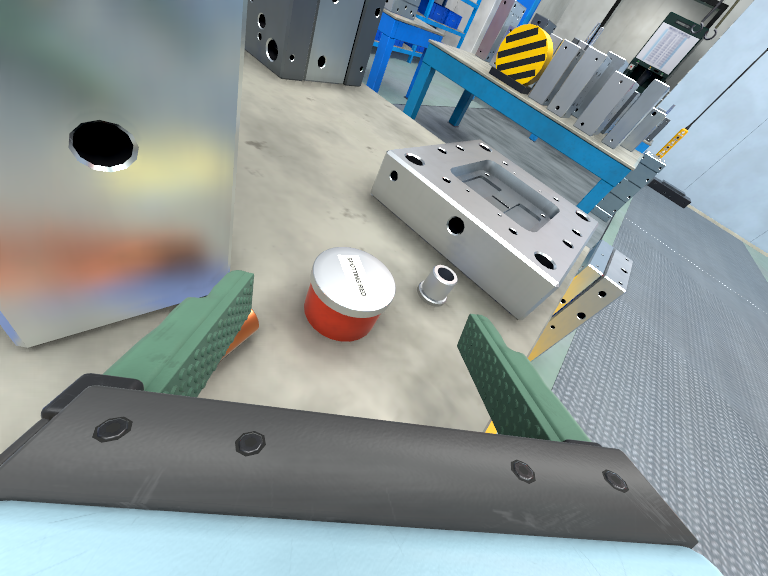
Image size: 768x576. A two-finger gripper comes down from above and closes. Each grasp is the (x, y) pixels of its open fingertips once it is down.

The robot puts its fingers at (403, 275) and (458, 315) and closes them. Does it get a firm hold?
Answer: Yes

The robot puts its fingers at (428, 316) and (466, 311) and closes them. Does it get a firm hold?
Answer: No

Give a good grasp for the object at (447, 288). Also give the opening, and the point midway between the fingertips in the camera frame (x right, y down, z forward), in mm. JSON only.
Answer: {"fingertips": [[414, 278], [452, 305]], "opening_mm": 51, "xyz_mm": [55, 5, 356]}

